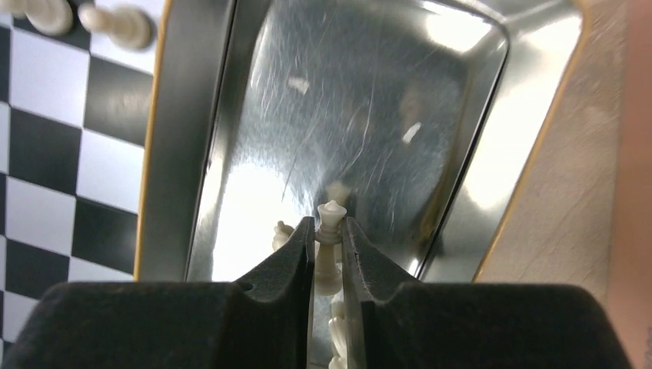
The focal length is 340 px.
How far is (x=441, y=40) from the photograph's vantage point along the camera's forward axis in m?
0.14

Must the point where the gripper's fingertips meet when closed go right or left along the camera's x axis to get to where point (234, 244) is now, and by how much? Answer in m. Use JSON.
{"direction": "left", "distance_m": 0.048}

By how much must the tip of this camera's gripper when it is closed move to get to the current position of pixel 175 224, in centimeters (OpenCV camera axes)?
(-7.0, 0.0, 0.2)

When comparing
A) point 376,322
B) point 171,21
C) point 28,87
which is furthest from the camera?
point 28,87

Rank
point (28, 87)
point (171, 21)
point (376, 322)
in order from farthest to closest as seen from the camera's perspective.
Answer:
point (28, 87) > point (171, 21) > point (376, 322)

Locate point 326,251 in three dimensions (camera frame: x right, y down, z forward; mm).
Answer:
(-3, 27, 147)

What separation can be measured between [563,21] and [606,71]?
6.6 cm

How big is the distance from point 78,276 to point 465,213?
0.617 ft

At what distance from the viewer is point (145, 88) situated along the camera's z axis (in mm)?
137

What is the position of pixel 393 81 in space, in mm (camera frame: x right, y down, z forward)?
(26, -46, 142)

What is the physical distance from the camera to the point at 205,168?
0.514 ft

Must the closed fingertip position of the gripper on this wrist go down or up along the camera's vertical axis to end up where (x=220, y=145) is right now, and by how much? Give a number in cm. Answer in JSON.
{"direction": "up", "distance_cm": 3.6}

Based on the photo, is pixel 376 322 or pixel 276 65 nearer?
pixel 376 322

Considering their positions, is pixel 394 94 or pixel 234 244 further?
pixel 234 244

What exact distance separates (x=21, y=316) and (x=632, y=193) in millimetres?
300

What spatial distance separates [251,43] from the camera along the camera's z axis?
140 millimetres

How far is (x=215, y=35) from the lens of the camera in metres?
0.13

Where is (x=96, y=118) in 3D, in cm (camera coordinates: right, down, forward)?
(-10.0, -3.1, 14.1)

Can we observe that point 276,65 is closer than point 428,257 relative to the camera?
Yes

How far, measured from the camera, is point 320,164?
154 millimetres

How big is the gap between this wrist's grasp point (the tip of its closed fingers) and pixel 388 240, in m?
0.03

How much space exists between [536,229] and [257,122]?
14.1cm

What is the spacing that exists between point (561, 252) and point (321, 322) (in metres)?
0.13

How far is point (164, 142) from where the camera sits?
0.397 feet

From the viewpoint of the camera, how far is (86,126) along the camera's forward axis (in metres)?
0.14

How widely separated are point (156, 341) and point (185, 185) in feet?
0.43

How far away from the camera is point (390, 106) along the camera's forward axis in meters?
0.14
